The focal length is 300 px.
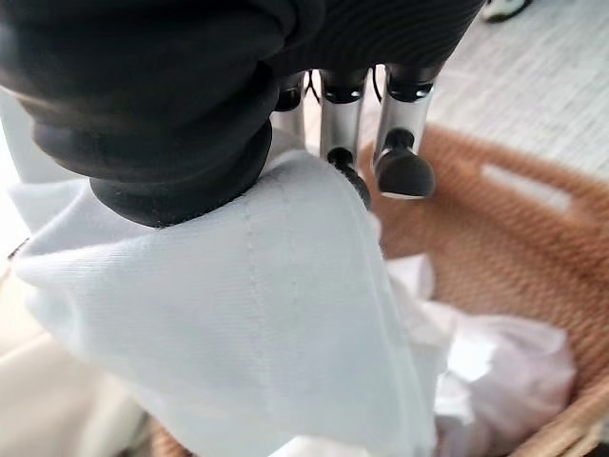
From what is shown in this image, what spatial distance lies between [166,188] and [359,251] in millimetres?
45

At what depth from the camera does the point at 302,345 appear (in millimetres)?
77

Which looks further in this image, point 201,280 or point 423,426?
point 423,426

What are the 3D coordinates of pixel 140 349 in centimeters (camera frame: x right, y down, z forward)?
(-3.7, 2.6, 7.4)

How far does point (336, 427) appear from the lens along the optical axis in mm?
82

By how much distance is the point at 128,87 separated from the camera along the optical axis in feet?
0.14

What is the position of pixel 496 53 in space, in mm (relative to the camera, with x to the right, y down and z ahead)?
(462, -425, 683)

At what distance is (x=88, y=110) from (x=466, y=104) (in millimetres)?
778

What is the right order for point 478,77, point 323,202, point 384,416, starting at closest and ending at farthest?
point 323,202 → point 384,416 → point 478,77

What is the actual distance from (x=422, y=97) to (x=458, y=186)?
0.889 feet

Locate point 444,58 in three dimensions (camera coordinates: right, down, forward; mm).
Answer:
(49, -59, 97)

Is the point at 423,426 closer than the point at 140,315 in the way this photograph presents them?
No

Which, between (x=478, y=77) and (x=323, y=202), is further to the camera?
(x=478, y=77)

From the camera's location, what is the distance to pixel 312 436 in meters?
0.08

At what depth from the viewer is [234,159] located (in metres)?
0.06

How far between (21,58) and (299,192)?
4.9 centimetres

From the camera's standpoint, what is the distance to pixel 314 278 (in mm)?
72

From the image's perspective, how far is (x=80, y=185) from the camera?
0.314 ft

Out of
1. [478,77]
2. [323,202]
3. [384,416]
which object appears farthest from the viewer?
[478,77]

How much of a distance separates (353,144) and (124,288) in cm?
11.3

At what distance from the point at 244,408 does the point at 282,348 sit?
0.02 meters

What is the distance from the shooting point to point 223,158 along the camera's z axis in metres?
0.06

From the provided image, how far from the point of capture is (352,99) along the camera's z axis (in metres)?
0.12
